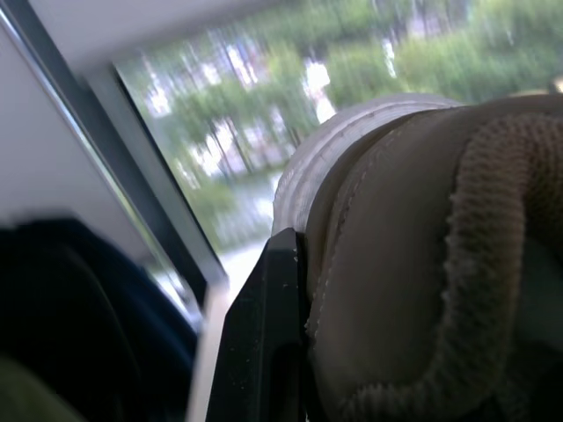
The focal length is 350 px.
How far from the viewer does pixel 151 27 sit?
0.521 meters

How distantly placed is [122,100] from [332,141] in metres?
0.569

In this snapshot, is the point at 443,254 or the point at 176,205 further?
the point at 176,205

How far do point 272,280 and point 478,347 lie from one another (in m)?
0.037

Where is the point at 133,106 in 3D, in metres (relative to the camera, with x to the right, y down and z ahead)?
(-0.255, -0.176, 0.584)

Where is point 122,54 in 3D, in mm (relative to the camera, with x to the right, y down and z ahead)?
(-253, -246, 540)

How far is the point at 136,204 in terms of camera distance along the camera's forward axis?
583 mm

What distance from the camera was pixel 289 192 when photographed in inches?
4.24

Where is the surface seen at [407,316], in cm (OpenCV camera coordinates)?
(2.0, 1.7, 5.6)

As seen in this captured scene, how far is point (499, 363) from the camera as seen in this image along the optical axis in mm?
49

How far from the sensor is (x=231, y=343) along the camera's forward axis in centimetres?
6.1

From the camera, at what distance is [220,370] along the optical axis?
0.058m

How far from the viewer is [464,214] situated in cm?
5.2

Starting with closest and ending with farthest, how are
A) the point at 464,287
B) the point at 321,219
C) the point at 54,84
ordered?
the point at 464,287
the point at 321,219
the point at 54,84

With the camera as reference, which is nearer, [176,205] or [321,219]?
[321,219]

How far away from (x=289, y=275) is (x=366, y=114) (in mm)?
68

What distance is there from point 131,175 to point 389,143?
1.872ft

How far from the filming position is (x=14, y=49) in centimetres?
47.7

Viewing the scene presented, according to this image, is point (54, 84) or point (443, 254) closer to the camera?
point (443, 254)

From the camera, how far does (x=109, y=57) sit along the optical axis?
0.540 metres

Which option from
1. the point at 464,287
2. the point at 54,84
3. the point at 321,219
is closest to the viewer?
the point at 464,287

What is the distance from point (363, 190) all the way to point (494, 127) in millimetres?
24
